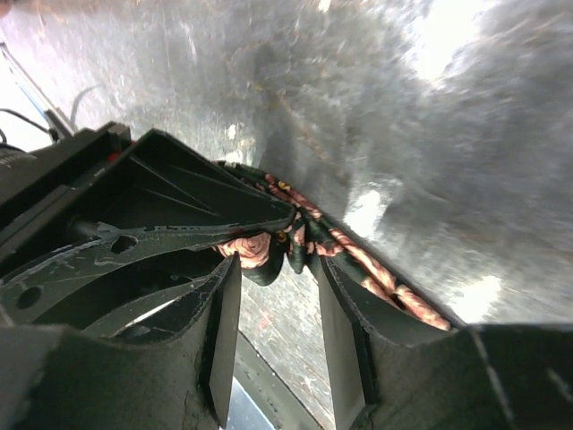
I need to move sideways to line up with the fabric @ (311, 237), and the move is 1.5 cm to the right.
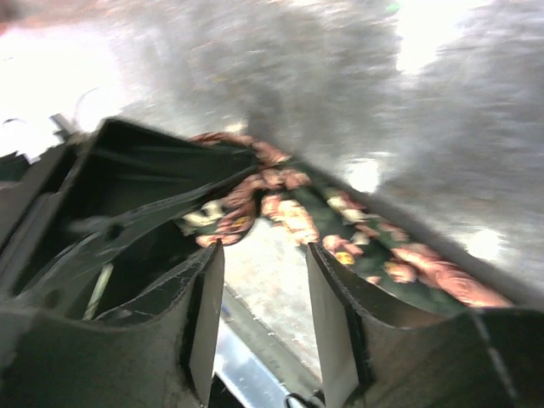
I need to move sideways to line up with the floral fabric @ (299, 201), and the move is 1.8 cm to the right.
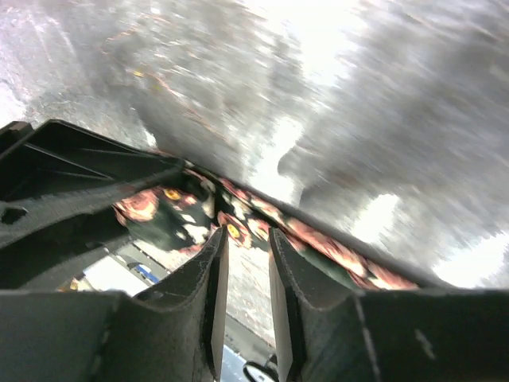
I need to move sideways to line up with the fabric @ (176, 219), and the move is 3.8 cm to the left.
